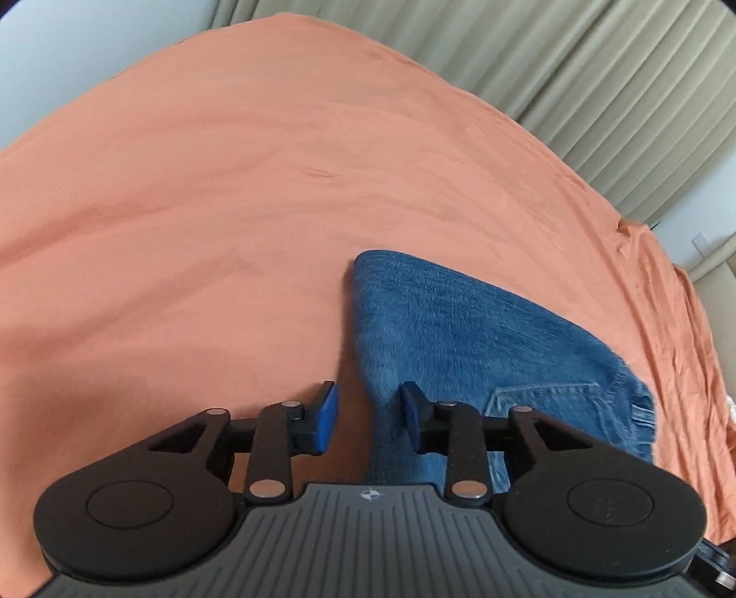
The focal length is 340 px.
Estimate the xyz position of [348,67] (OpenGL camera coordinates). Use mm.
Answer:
(-29, 331, -390)

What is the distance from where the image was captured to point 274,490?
0.199 feet

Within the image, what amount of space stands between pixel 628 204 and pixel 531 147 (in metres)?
1.268

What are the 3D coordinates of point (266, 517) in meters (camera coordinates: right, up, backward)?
(-0.019, -0.038, -0.052)

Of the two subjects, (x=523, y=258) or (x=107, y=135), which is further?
(x=523, y=258)

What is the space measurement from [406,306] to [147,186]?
0.483ft

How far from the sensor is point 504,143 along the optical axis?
1.818 ft

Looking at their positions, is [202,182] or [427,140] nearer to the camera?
[202,182]

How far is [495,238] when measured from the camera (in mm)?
315

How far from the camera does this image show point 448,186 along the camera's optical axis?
32.1 cm

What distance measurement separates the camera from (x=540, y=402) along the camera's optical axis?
6.78 inches

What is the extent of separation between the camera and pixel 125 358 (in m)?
0.100

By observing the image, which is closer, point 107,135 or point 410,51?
point 107,135

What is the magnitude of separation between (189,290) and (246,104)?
181 mm

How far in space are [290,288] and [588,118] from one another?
1564 mm

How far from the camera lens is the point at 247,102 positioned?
22.5 cm

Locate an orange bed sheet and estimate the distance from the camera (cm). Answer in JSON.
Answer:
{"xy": [207, 193], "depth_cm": 16.0}

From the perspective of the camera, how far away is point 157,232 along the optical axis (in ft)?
0.432
